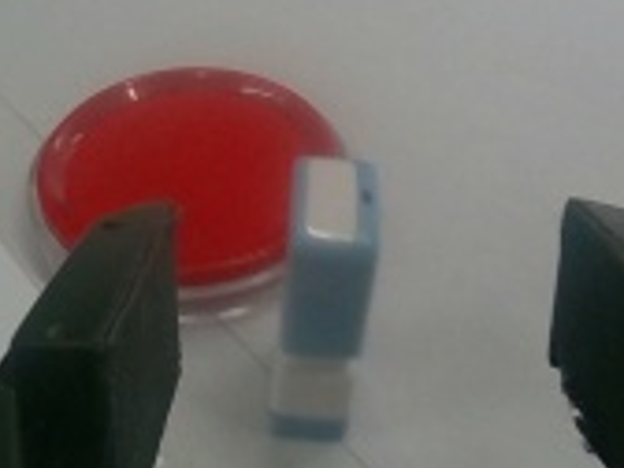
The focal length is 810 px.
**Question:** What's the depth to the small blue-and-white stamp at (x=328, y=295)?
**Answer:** 141 mm.

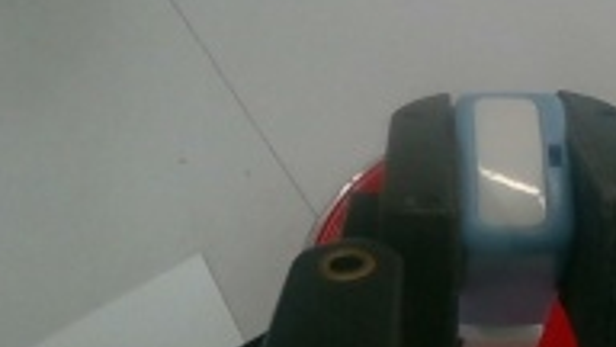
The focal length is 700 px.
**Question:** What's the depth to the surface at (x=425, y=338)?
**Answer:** 76 mm.

